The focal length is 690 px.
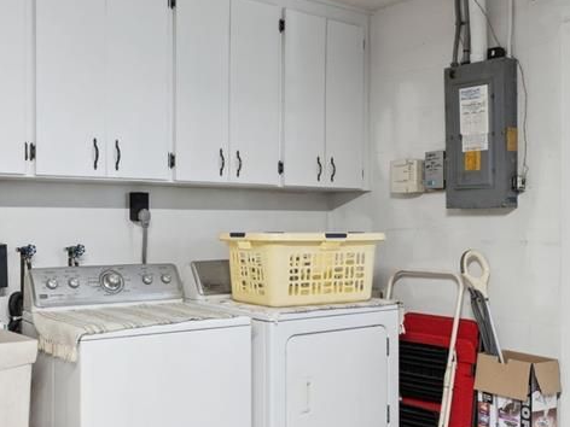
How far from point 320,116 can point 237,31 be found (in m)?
0.67

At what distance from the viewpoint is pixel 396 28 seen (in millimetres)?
3808

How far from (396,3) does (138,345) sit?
2402mm

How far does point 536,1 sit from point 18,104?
2.30 metres

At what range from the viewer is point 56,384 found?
7.95 ft

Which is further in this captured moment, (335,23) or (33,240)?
(335,23)

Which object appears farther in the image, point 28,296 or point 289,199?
point 289,199

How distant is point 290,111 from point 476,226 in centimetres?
107

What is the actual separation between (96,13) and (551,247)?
2200 mm

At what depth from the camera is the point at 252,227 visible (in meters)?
3.81

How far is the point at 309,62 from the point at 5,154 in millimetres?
1701

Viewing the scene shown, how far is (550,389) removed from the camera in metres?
3.01

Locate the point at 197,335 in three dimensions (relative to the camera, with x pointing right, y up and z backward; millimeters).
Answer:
(-329, -456, -2549)

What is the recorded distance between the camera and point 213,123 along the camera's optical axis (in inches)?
127

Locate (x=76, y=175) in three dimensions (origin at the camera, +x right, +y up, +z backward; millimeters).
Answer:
(-849, 154, -2746)

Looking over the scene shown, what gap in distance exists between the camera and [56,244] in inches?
118

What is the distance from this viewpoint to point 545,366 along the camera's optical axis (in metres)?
3.02

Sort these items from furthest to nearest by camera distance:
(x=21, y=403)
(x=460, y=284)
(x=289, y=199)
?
(x=289, y=199) → (x=460, y=284) → (x=21, y=403)

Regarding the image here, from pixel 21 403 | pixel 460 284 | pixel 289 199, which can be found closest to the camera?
pixel 21 403

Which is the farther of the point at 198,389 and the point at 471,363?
the point at 471,363

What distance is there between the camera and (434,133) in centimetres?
361

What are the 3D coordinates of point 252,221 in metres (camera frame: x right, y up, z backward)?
(-0.18, -0.04, -3.81)

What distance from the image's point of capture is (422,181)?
363cm
